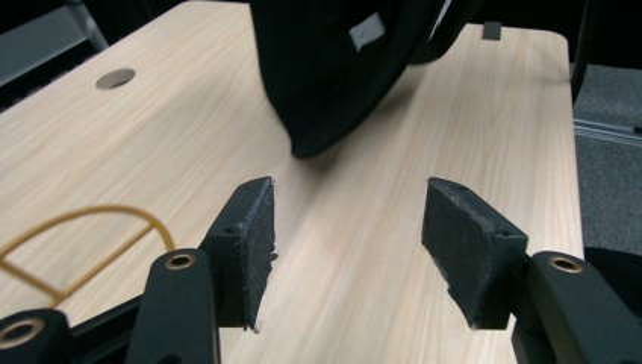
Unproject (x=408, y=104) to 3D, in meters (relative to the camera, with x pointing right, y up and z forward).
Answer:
(0.090, 0.081, 0.341)

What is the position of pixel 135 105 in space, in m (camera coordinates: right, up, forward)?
(-0.217, 0.090, 0.383)

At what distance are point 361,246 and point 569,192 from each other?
0.169 metres

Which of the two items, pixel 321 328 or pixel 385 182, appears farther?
pixel 385 182

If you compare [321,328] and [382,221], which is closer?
[321,328]

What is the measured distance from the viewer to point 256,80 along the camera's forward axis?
39.2cm

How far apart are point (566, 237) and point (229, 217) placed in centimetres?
24.5

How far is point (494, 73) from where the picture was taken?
1.191ft

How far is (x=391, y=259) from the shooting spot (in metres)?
0.227

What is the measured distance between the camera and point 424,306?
0.671ft

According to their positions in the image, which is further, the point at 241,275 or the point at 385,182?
the point at 385,182

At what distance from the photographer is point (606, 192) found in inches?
40.97

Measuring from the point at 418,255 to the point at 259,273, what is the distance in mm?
167

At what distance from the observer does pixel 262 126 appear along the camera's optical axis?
33.5cm

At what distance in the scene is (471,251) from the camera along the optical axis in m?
0.079

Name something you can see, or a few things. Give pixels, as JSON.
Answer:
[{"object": "pale label", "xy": [368, 29]}]

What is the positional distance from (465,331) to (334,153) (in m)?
0.173

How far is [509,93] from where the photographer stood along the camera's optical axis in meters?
0.338
